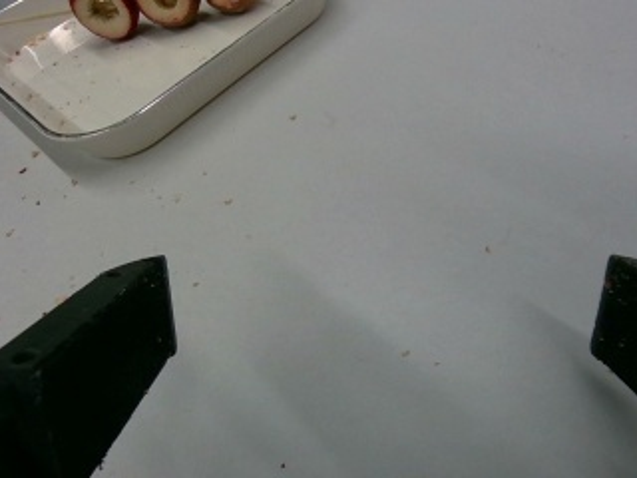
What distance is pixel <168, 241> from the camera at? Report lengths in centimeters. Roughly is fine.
15 cm
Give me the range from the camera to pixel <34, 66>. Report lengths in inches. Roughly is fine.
9 in
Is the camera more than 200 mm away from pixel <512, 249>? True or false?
False
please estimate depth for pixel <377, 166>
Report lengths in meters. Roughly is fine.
0.15 m
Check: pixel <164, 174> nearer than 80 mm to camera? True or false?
False
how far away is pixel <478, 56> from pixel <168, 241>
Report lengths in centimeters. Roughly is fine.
14 cm
